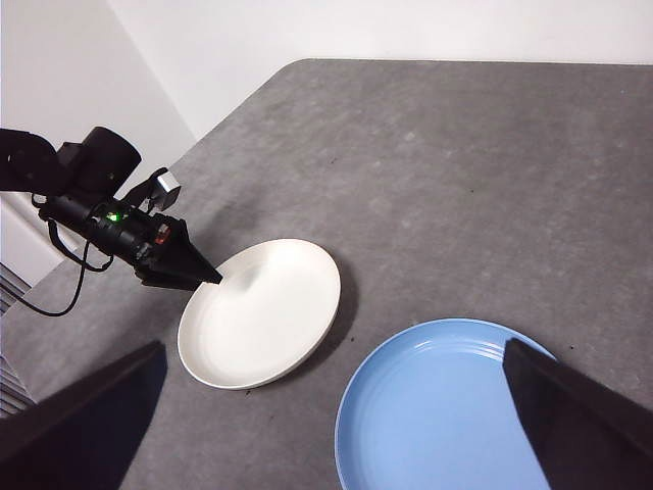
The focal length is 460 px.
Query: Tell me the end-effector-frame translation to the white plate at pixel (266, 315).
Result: Left by 7.9 centimeters, down by 20.1 centimeters, forward by 36.5 centimeters
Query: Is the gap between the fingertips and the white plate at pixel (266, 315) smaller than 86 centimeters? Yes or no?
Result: Yes
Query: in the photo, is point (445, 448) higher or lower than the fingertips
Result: Lower
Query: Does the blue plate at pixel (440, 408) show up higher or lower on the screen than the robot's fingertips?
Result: Lower
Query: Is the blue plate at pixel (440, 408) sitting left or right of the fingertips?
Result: Right
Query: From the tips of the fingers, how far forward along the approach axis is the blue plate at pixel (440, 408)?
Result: 21.5 centimeters
